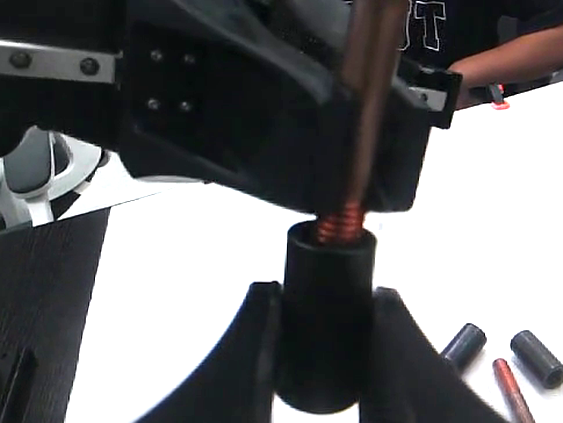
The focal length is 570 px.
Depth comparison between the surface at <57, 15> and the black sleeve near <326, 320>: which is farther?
The surface at <57, 15>, by depth.
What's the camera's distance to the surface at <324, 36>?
13.7 centimetres from the camera.
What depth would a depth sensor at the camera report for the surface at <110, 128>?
14.9 centimetres, roughly.
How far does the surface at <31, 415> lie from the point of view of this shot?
Depth: 42.5 centimetres.
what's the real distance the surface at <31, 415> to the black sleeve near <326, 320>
38.7 centimetres
